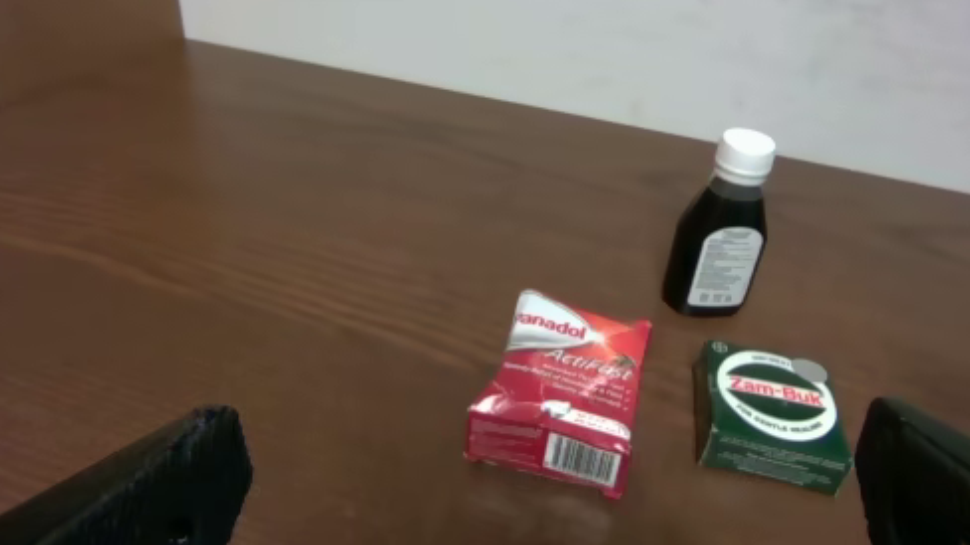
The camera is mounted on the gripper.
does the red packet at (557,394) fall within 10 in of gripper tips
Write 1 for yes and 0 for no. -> 1
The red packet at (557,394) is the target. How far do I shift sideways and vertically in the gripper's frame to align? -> 0.3 in right and 4.7 in down
